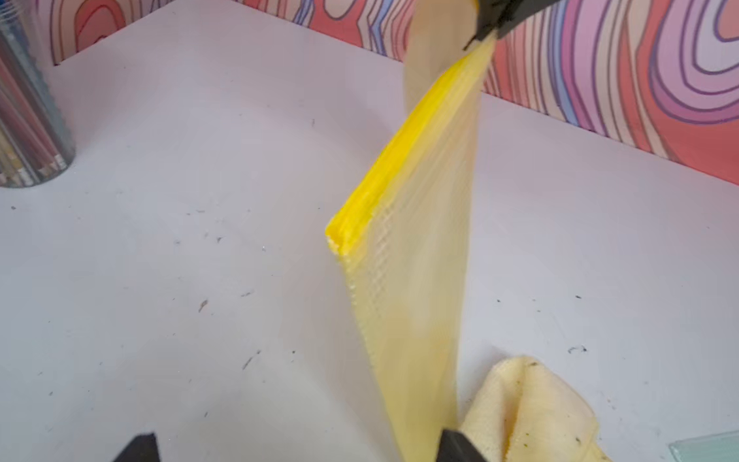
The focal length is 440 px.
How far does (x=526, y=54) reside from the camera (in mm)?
639

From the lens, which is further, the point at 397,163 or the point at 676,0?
the point at 676,0

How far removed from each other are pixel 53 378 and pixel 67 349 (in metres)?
0.020

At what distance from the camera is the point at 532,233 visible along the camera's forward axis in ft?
1.560

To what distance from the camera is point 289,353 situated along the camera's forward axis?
32.4 cm

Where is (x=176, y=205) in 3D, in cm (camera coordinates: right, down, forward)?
(-17.9, -2.2, 38.2)

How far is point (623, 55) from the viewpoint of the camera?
61.0 cm

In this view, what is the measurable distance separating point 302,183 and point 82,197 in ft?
0.673

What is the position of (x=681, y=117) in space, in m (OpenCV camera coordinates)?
(0.400, -0.140, 0.635)

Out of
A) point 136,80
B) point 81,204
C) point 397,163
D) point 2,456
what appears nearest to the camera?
point 397,163

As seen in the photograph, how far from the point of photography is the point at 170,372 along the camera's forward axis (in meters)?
0.291

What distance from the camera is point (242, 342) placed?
1.046 feet

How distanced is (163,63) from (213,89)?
82mm

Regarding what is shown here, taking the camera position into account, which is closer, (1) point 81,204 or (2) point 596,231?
(1) point 81,204

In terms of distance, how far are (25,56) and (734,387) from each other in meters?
0.619

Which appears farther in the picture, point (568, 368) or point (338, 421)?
point (568, 368)

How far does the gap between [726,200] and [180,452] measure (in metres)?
0.656

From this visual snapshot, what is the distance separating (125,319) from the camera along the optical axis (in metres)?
0.304

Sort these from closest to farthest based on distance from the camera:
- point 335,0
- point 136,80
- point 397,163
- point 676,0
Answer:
point 397,163 < point 136,80 < point 676,0 < point 335,0

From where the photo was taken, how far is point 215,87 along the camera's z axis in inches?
20.04

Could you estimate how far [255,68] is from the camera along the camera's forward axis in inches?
21.93

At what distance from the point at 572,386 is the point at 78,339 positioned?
36.8 cm

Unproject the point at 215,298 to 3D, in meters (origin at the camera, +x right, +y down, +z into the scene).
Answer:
(-0.123, 0.050, 0.334)
